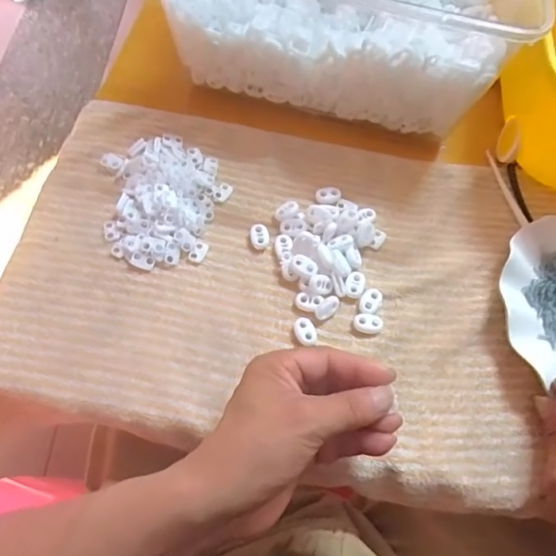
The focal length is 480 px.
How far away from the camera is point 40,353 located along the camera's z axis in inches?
13.76

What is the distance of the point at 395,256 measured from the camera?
40.1cm

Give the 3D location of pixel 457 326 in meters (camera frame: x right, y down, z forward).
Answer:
(0.141, 0.038, 0.374)

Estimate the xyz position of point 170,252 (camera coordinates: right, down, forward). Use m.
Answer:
(-0.087, -0.021, 0.385)

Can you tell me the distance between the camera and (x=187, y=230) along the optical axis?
1.281 ft

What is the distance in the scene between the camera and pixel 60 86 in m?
1.152

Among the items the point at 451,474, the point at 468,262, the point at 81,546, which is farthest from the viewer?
the point at 468,262

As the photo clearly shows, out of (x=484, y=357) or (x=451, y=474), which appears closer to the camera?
(x=451, y=474)

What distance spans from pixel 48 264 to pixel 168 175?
122mm

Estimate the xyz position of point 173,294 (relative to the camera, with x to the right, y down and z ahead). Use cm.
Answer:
(-8.2, 1.3, 37.4)

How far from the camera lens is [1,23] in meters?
1.438

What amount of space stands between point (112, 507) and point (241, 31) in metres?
0.360

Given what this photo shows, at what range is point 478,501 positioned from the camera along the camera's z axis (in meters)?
0.328

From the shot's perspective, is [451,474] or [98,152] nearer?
[451,474]

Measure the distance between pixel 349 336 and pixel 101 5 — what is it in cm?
144.9

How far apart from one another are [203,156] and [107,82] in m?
0.160

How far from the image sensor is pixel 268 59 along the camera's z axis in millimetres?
409

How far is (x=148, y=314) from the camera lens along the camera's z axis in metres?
0.364

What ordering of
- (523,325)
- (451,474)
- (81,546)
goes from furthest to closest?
1. (523,325)
2. (451,474)
3. (81,546)

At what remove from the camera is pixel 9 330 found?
13.95 inches

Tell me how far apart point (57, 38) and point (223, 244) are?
1.140m

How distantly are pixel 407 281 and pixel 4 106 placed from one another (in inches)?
43.54

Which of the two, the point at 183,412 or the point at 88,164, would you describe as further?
the point at 88,164
